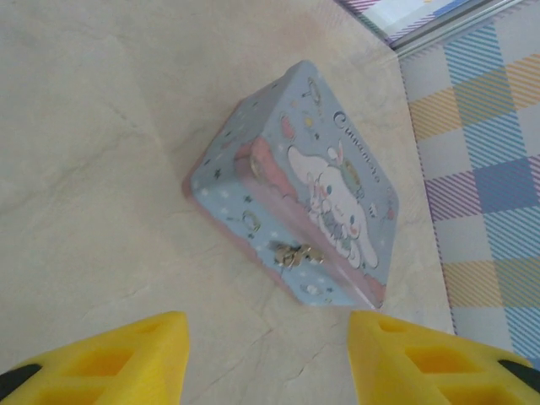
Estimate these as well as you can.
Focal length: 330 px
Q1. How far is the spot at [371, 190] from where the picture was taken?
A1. I'd say 29.2 centimeters.

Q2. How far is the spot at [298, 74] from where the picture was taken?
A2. I'd say 24.2 centimeters.

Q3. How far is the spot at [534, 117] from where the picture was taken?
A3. I'd say 57.9 centimeters.

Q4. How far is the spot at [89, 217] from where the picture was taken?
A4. I'd say 19.1 centimeters.

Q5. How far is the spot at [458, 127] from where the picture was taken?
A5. I'd say 66.0 centimeters.

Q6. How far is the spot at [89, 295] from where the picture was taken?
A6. I'd say 18.3 centimeters.

